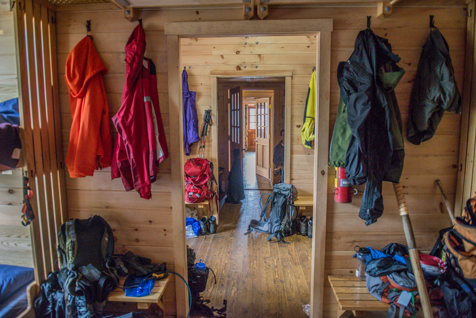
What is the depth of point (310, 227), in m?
3.527
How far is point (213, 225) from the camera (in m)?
3.605
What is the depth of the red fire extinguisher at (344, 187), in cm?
170.6
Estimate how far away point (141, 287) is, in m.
1.714
